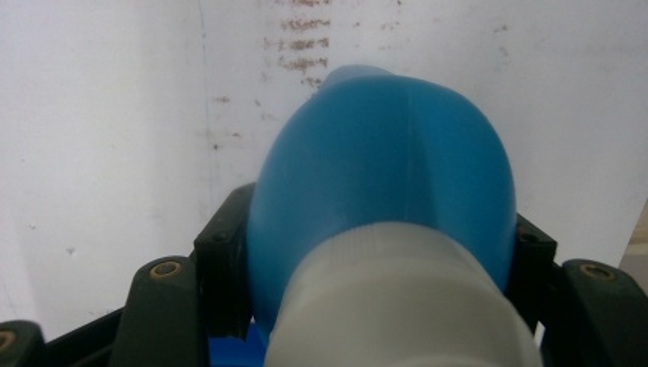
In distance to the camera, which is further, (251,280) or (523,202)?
(523,202)

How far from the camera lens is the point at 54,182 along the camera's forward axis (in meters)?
0.23

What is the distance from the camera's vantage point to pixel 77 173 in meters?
0.23

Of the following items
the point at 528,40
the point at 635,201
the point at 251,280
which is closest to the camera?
the point at 251,280

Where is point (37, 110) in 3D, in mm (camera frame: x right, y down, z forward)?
(-191, -49, 219)

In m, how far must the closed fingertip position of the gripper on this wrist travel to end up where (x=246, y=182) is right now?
0.13

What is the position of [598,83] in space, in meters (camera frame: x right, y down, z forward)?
(0.170, -0.063, 0.204)

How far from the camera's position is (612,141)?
21.5 centimetres

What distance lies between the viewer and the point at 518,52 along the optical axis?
0.657 ft

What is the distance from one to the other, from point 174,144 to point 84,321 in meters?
0.18

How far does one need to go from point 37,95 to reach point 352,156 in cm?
25.0

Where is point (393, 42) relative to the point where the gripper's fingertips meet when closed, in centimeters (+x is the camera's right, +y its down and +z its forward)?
(3.2, -9.4, 8.7)

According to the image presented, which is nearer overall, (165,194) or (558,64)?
(558,64)

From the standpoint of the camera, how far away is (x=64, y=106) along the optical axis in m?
0.22

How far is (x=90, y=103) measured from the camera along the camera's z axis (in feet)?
0.71

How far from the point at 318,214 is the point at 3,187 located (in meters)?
0.28

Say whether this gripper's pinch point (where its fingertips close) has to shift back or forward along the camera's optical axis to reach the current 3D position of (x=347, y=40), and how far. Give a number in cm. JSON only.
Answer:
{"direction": "forward", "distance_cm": 8.7}

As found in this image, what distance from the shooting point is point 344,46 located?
202 mm

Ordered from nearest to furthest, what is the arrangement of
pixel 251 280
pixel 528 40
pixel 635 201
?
pixel 251 280
pixel 528 40
pixel 635 201

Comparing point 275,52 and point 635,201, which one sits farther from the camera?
point 635,201

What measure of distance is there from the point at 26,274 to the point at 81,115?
0.14 m

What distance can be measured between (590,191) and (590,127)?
4.5cm

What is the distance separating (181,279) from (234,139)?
0.16 meters

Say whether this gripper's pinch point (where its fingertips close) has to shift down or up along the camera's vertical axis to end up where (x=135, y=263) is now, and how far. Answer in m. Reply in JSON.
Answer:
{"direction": "down", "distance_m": 0.053}

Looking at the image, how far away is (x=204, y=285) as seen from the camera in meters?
0.08

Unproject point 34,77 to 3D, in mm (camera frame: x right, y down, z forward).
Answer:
(-187, -69, 212)

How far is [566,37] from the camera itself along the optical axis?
7.76 inches
